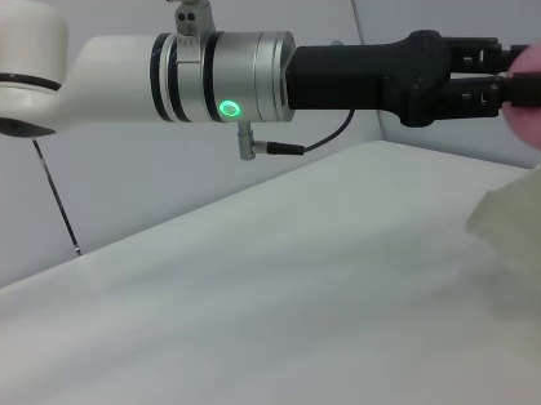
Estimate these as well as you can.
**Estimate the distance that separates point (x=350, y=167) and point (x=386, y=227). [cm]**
22 centimetres

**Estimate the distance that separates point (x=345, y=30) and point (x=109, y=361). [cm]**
53 centimetres

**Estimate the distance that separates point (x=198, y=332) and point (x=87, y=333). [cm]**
11 centimetres

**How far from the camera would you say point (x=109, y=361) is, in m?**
0.60 metres

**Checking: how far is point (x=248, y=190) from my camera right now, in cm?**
94 centimetres

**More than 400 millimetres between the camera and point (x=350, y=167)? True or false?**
true

